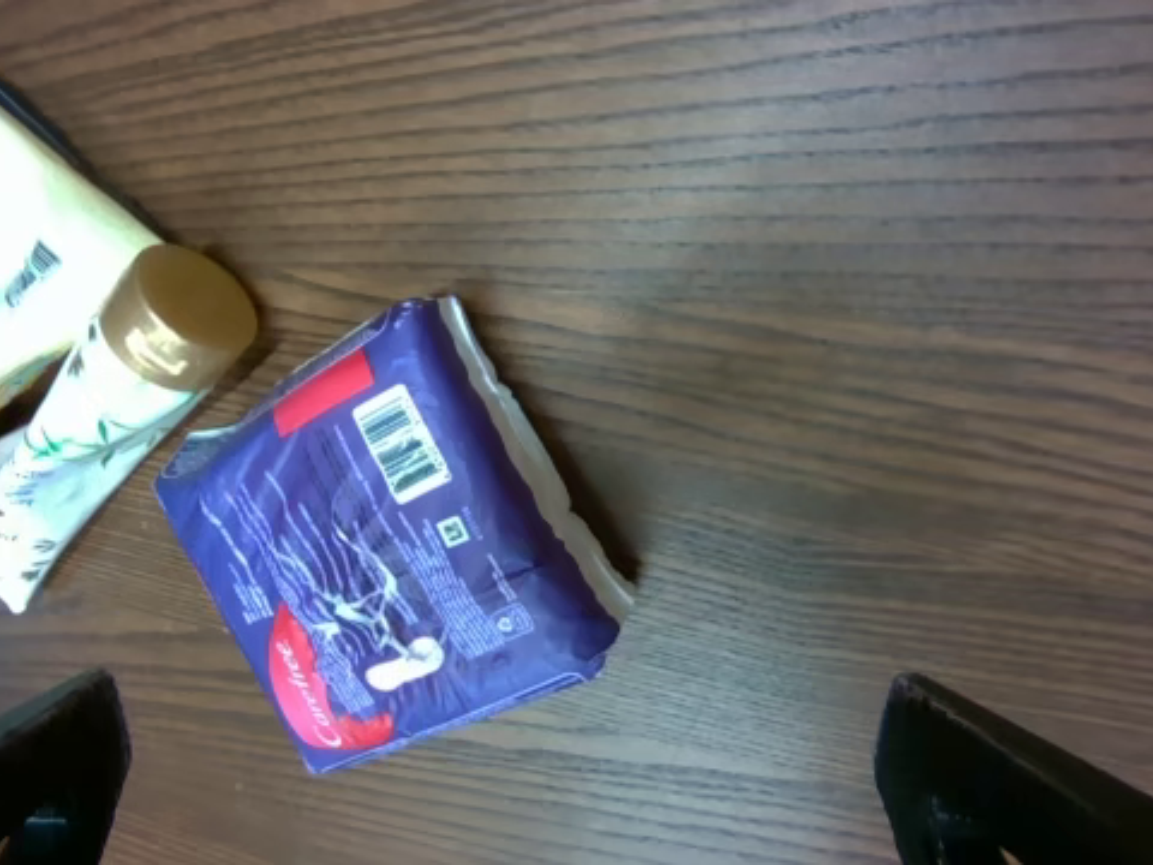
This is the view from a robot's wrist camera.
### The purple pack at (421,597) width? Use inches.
I'd estimate 4.9 inches.

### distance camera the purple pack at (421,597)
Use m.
About 0.242 metres from the camera.

